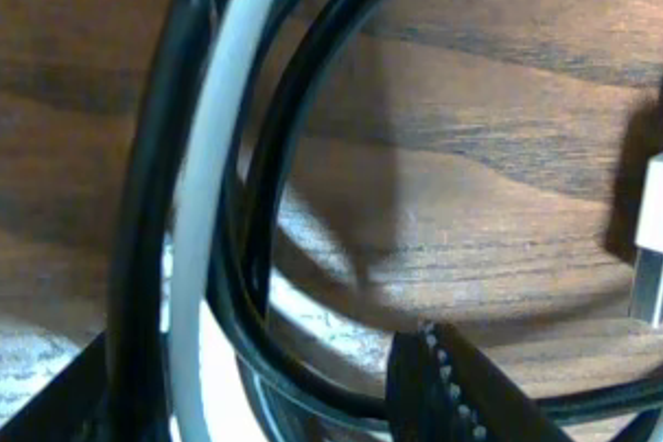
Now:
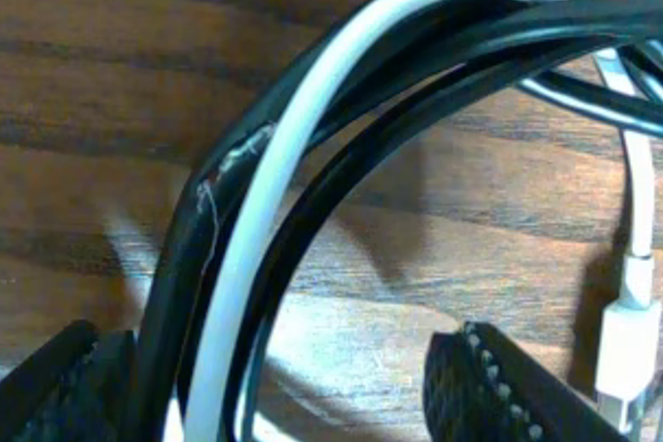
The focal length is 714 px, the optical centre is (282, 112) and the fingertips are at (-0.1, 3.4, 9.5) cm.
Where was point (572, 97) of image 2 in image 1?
out of view
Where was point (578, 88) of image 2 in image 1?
out of view
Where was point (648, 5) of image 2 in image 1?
out of view
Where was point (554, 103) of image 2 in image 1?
out of view
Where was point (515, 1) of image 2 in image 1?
out of view
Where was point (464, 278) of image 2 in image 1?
[504, 126]
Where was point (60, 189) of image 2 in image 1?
[61, 18]
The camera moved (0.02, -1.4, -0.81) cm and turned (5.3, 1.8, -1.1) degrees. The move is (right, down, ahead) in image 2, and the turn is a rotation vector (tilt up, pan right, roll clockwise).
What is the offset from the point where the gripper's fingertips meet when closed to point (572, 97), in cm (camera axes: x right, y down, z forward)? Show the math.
Same point in image 1: out of view, so can't triangulate
Depth: about 9.8 cm
Right of the camera = (x - centre x) * depth / focal length = (572 - 282) * 9.8 / 714 = 4.0 cm
Down from the camera = (y - centre y) * depth / focal length = (97 - 112) * 9.8 / 714 = -0.2 cm
Offset = (right, down, depth) - fingertips = (4.0, -0.2, 9.8) - (-0.1, 3.4, 9.5) = (4.1, -3.6, 0.3) cm
If I closed now, would that point be between the fingertips? no
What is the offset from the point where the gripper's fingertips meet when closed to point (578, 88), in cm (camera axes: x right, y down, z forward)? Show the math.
Same point in image 1: out of view, so can't triangulate
Depth: about 9.8 cm
Right of the camera = (x - centre x) * depth / focal length = (578 - 282) * 9.8 / 714 = 4.1 cm
Down from the camera = (y - centre y) * depth / focal length = (88 - 112) * 9.8 / 714 = -0.3 cm
Offset = (right, down, depth) - fingertips = (4.1, -0.3, 9.8) - (-0.1, 3.4, 9.5) = (4.2, -3.7, 0.3) cm
If I closed now, would that point be between the fingertips? no
